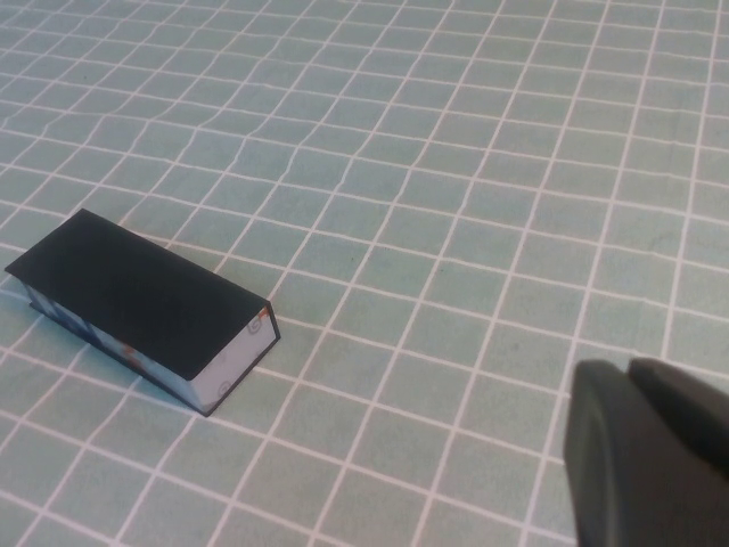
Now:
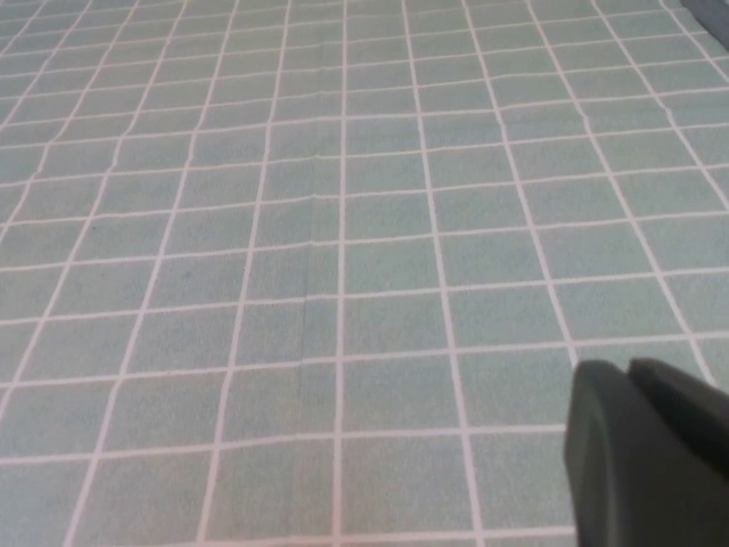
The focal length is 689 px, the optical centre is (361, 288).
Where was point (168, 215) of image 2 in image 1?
[505, 277]
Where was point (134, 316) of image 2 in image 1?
[469, 373]
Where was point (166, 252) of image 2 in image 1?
[500, 316]
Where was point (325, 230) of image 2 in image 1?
[648, 342]
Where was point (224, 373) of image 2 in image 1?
[539, 459]
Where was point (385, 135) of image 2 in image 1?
[727, 246]
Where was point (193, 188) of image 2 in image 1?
[530, 253]
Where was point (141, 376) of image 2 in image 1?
[470, 435]
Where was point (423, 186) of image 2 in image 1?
out of view
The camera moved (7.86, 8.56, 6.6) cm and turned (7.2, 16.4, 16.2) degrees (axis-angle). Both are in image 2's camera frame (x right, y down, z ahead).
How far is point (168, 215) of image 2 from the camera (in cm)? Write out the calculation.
Match in image 1: (505, 277)
Lens distortion: small
With the camera's turn undone = (505, 277) rotated by (-7.2, -16.4, -16.2) degrees = (312, 351)
Parallax in x = 312 - 168 = 144 px
Pixels from centre = 312 - 361 = -49 px
Depth = (focal length × move right - pixels from centre × move ahead) / parallax = (689 × 7.86 - (-49) × 6.6) / 144 = (5415.54 - (-323.4)) / 144 = 5738.94 / 144 = 39.9 cm
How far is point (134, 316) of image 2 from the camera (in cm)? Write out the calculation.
Match in image 1: (469, 373)
Lens distortion: small
With the camera's turn undone = (469, 373) rotated by (-7.2, -16.4, -16.2) degrees = (305, 455)
Parallax in x = 305 - 134 = 171 px
Pixels from centre = 305 - 361 = -56 px
Depth = (focal length × move right - pixels from centre × move ahead) / parallax = (689 × 7.86 - (-56) × 6.6) / 171 = (5415.54 - (-369.6)) / 171 = 5785.14 / 171 = 33.8 cm
